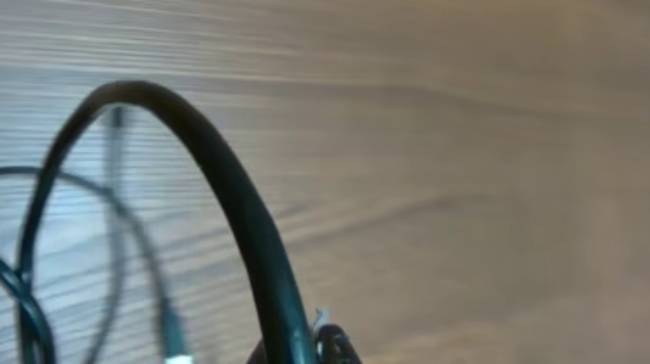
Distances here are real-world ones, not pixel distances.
The direct distance between the spot at pixel 361,184 and the spot at pixel 263,189 works out to 9.2 cm.
The direct distance between the spot at pixel 435,356 and the spot at pixel 388,242 works out to 10.9 cm.
The direct distance between the spot at pixel 444,56 and the spot at pixel 102,223 works out to 35.2 cm.
Measured from the camera, the spot at pixel 102,223 is 35.0 cm away.
The range from the camera to the spot at pixel 435,356 is 49.9 cm.
From the viewpoint of this photo, the spot at pixel 263,189 is 41.8 cm away.
